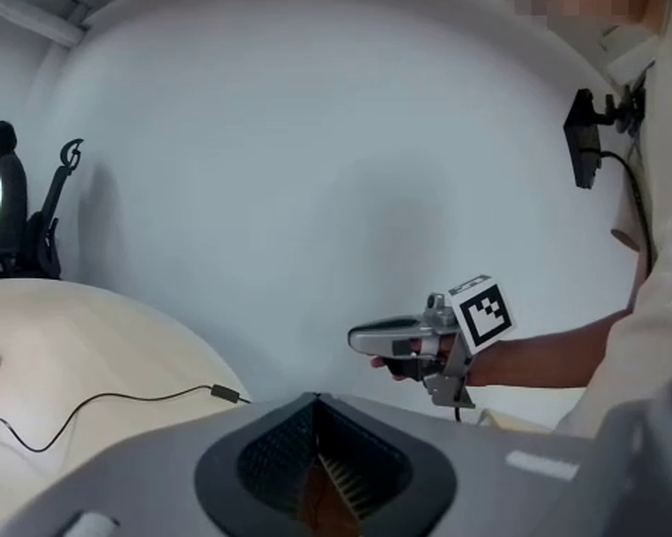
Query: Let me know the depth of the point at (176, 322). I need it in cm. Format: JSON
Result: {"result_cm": 50.2}
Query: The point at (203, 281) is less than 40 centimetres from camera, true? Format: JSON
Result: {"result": false}
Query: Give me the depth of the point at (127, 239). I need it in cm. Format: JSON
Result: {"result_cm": 81.2}
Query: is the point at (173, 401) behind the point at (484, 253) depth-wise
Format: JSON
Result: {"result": false}
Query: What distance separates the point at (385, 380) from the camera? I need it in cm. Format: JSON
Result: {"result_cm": 81.3}
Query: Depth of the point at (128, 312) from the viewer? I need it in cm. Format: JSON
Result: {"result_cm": 42.4}
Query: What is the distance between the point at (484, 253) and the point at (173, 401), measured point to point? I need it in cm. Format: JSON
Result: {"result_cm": 102.6}
